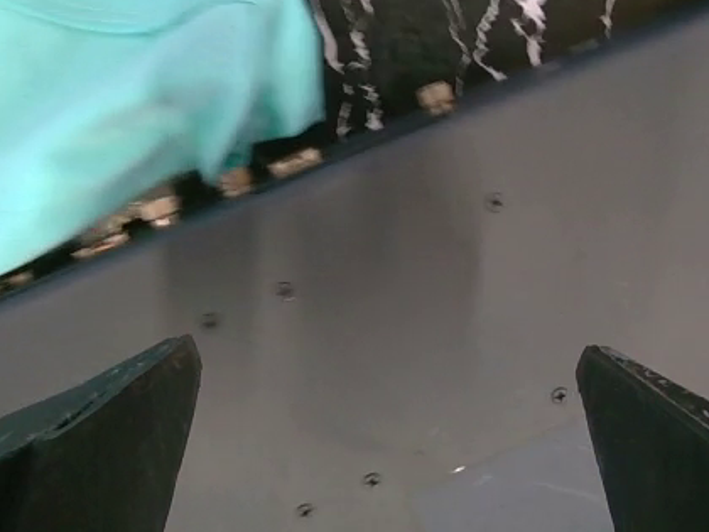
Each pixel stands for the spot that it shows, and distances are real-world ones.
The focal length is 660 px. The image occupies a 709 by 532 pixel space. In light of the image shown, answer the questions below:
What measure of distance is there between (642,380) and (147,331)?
13.6cm

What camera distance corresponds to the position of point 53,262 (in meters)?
0.189

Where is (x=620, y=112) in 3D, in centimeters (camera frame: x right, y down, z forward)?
(8.1, -4.7, 19.4)

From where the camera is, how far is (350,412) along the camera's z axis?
0.205 meters

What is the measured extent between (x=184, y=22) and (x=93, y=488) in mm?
136

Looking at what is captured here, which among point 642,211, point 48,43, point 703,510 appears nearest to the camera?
point 703,510

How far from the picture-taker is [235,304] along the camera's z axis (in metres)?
0.194

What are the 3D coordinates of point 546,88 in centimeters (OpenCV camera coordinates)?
(5.6, -5.2, 19.1)

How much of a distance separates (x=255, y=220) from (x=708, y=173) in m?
0.142

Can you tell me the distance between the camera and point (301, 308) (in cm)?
19.7

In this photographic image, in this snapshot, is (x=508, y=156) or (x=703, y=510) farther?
(x=508, y=156)

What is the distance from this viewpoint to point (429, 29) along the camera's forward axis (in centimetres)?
22.5

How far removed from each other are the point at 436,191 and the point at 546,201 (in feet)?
0.114

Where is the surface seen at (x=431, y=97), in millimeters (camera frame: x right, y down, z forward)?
(23, -49, 192)

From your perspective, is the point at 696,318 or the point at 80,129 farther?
the point at 696,318

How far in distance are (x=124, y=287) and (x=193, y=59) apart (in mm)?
66

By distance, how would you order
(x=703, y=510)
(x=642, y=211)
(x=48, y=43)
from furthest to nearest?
(x=642, y=211) → (x=48, y=43) → (x=703, y=510)

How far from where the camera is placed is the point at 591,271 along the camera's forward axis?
0.670 ft

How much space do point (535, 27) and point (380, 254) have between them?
0.341 ft

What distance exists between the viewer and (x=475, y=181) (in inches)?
7.65

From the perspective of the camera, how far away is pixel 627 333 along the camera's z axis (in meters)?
0.210

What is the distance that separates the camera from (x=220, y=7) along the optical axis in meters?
0.192

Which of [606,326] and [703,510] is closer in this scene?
[703,510]
